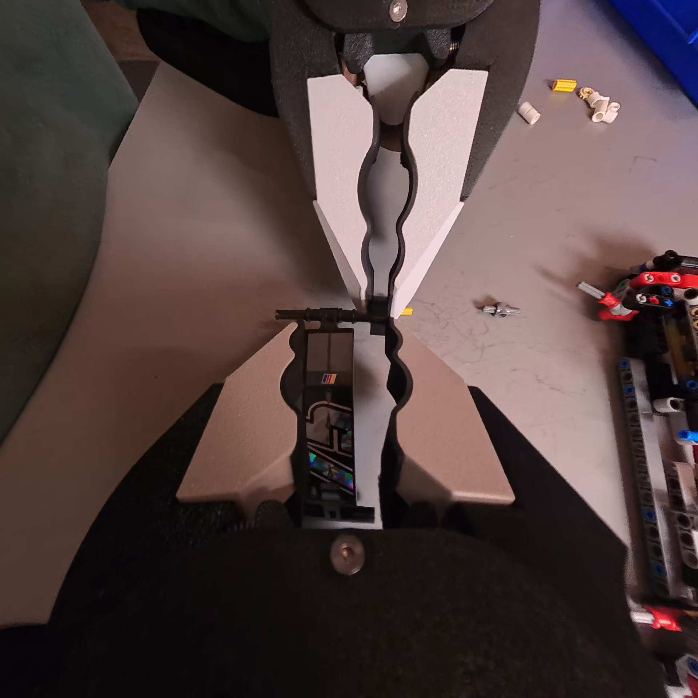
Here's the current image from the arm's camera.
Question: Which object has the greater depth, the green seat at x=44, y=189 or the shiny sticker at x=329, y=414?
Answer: green seat

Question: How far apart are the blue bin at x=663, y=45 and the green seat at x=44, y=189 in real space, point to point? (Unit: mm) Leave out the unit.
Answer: 489

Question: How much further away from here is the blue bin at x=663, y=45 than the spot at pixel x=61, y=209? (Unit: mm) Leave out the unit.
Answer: 83

